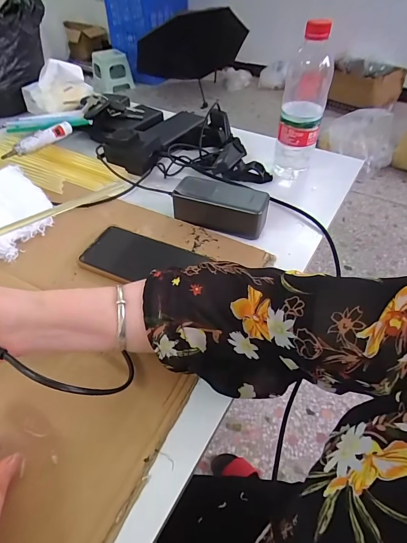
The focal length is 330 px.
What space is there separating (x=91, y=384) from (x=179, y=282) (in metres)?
0.134

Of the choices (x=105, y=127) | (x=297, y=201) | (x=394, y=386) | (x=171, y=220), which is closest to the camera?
(x=394, y=386)

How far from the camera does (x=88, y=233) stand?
471mm

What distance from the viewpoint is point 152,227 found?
476 mm

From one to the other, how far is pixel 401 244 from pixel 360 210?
29.7cm

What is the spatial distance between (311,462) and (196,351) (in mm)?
903

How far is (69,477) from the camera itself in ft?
0.857

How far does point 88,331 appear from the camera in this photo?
28.5 cm

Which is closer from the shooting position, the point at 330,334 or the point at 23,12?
the point at 330,334

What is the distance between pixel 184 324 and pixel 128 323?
1.92 inches

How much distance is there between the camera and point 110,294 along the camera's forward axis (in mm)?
294

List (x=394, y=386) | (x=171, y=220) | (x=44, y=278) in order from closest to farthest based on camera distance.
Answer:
(x=394, y=386) → (x=44, y=278) → (x=171, y=220)

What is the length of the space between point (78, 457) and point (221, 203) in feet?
1.064

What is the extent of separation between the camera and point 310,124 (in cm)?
49.9

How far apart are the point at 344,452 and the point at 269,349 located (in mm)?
94

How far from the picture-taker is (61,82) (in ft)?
2.438

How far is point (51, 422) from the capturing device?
29.1cm

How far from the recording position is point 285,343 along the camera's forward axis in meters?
0.277

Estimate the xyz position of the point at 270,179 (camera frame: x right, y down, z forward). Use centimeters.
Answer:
(11.4, -15.7, 56.0)

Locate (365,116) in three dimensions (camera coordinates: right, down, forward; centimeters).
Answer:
(100.0, -95.4, 202.0)

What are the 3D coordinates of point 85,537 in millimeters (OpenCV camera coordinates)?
(-85, 192, 238)

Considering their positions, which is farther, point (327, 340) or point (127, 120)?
point (127, 120)

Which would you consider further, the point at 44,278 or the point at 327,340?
the point at 44,278
